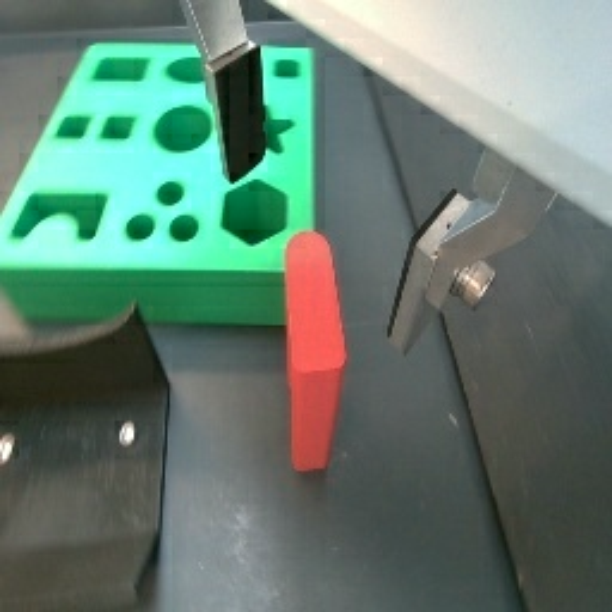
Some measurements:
> Width of the small red block please. Reply in plain English.
The estimated width of the small red block is 2.6 cm.
> How much distance separates the camera from the small red block? Reply in plain English.
From where the picture was taken, the small red block is about 17.0 cm away.
